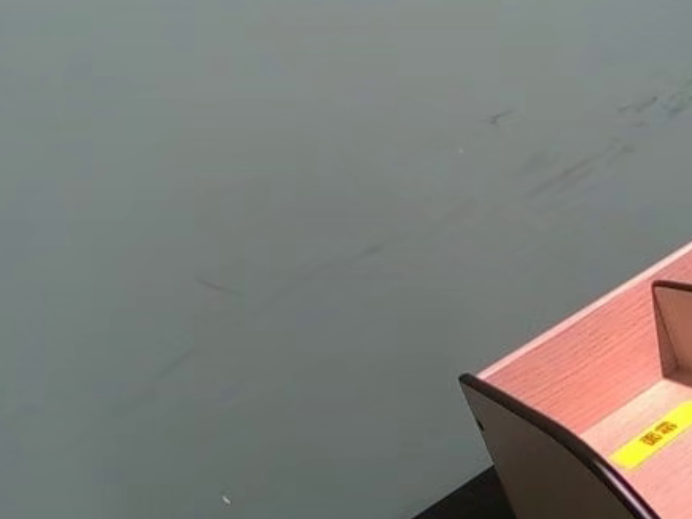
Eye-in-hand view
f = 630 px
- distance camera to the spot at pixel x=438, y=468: 431mm
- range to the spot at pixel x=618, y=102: 415mm
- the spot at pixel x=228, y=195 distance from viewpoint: 369mm
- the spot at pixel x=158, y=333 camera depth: 375mm
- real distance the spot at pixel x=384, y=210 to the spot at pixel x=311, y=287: 65mm
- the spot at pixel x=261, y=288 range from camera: 383mm
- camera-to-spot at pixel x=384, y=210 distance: 392mm
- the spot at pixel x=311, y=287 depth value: 390mm
